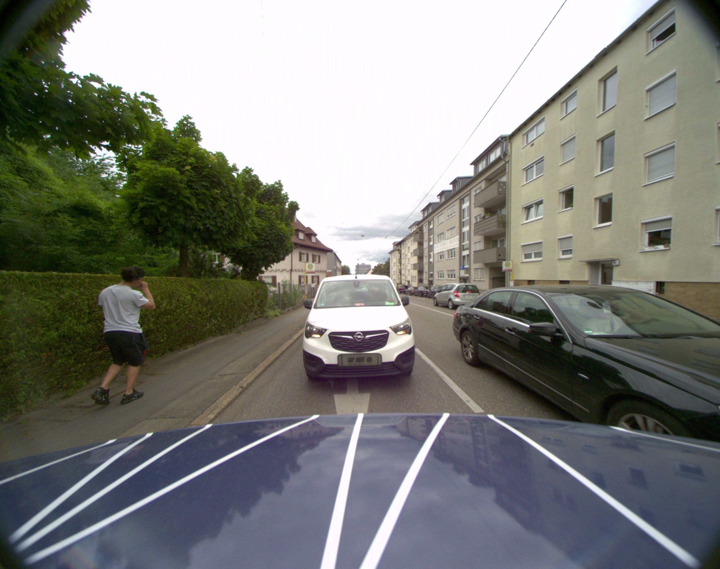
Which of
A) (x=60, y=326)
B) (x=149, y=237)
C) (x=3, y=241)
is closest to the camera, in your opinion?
(x=60, y=326)

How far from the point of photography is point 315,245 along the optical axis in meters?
33.9

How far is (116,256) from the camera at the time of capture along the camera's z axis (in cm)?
887

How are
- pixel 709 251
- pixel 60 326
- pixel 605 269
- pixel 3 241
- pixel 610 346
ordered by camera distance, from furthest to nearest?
pixel 605 269
pixel 709 251
pixel 3 241
pixel 60 326
pixel 610 346

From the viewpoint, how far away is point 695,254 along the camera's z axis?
31.5ft

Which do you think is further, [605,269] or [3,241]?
[605,269]

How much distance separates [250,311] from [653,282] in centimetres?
1677

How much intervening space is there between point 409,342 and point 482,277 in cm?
2473

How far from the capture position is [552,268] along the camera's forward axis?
16517 millimetres

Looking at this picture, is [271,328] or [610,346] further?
[271,328]

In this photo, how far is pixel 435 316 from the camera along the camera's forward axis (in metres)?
12.3

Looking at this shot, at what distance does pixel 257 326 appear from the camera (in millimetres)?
9765

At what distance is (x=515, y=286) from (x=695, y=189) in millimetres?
11274

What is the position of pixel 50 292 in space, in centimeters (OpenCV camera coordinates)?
(-393, 6, 319)

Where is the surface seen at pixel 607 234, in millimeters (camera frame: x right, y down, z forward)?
(12532, -2700, 12902)

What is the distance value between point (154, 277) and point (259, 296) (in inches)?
137

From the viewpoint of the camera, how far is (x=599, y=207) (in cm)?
1345

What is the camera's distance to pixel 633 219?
11668 mm

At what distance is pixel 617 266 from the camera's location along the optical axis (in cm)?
1231

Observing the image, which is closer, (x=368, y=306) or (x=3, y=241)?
(x=368, y=306)

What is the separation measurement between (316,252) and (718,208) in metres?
31.9

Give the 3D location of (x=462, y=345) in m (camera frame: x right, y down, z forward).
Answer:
(1.93, 1.10, 4.79)

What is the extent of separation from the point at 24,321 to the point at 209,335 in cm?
383
